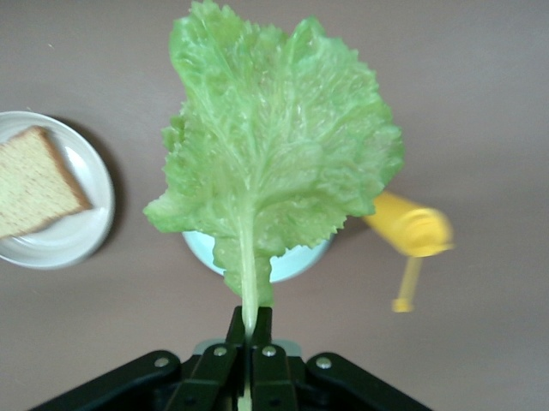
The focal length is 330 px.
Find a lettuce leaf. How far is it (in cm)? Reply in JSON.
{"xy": [283, 141], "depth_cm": 13.9}
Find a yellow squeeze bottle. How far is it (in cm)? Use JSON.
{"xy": [416, 229], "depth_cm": 30.3}
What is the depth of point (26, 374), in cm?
50.2
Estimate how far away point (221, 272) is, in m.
0.452
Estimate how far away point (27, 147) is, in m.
0.402
